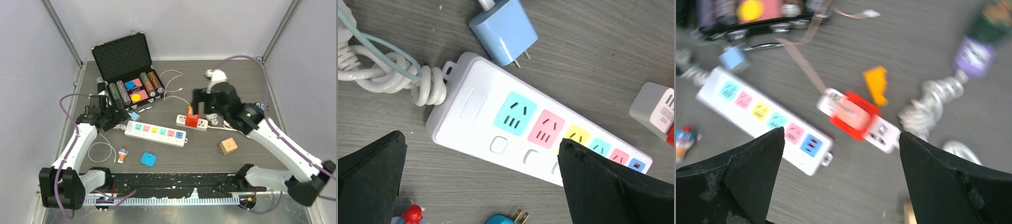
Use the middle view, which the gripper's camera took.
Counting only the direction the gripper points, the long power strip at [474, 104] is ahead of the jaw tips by 6.1 centimeters.
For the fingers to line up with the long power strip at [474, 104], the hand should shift 0.8 centimeters left.
